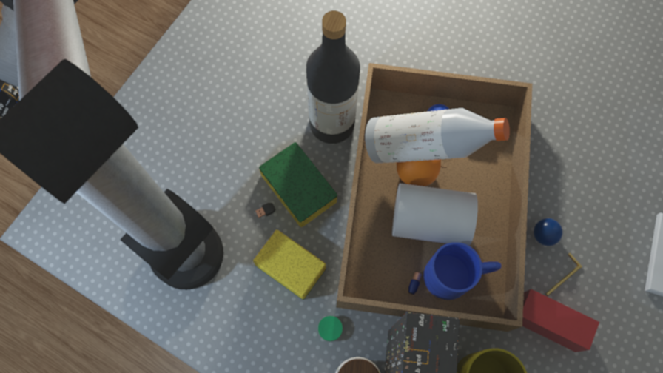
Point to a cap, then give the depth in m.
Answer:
(330, 328), 0.927 m

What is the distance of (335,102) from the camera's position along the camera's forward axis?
0.888 metres

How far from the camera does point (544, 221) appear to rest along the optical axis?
95.8cm

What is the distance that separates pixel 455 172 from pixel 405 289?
0.211 meters

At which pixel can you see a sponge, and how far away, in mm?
[298,184], 973 mm

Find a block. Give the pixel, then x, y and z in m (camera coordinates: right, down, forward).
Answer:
(558,322), at (0.324, 0.194, 0.893)

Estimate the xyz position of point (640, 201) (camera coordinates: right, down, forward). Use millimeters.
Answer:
(496, 24, 1006)

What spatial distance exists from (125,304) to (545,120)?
739 millimetres

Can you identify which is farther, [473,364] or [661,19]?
[661,19]

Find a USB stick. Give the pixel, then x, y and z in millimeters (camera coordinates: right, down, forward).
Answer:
(266, 209), at (-103, 37, 988)

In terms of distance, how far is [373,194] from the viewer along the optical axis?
3.295 feet

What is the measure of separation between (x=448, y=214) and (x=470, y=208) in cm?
3.2

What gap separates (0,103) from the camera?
935mm

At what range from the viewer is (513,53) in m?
1.089

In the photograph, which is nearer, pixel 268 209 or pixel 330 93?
pixel 330 93

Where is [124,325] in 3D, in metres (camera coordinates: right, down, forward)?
(-0.513, 0.344, 1.554)

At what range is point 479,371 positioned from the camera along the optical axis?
0.918m

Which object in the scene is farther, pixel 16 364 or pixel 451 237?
pixel 16 364

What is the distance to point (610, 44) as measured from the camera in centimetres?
109.7

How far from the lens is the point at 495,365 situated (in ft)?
3.022

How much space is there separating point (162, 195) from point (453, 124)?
395mm
